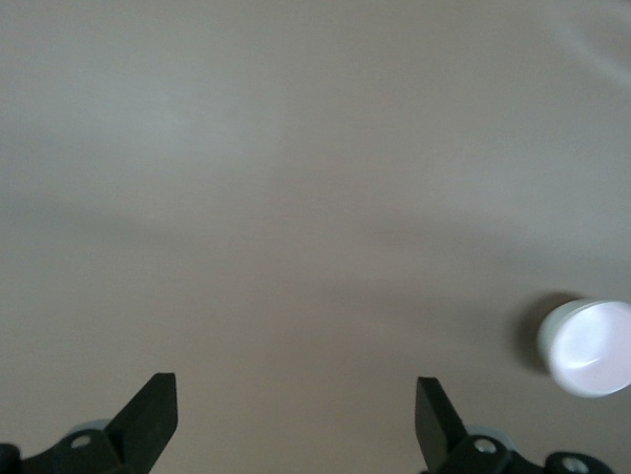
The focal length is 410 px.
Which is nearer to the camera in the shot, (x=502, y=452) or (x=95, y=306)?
(x=502, y=452)

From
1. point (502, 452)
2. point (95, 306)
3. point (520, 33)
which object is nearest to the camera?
point (502, 452)

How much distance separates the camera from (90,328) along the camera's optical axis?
540 millimetres

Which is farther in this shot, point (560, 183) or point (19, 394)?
point (19, 394)

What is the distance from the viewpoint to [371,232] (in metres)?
0.517

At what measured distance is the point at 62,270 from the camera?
53.1 cm

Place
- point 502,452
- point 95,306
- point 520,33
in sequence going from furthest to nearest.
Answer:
point 95,306 > point 520,33 > point 502,452

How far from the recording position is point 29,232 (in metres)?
0.525

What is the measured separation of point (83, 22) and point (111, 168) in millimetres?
172

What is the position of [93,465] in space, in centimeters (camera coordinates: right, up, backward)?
(-5.4, -5.6, -9.8)

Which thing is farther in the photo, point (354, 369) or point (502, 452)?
point (354, 369)

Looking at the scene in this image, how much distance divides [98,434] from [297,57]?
469 millimetres

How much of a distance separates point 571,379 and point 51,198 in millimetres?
690

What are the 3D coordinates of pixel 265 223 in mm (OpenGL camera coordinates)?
(-64, 17, -518)

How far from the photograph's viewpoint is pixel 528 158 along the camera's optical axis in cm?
50.2

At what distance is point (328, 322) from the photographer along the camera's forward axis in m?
0.533

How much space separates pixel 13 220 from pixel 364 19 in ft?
1.660

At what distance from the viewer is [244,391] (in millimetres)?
548

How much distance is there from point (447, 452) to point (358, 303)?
42.0 cm

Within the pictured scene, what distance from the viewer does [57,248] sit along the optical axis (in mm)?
527

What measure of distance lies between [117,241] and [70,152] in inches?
4.80

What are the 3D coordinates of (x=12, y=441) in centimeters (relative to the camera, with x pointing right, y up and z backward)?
(-42.1, -28.5, -56.3)

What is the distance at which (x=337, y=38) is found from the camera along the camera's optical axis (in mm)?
488
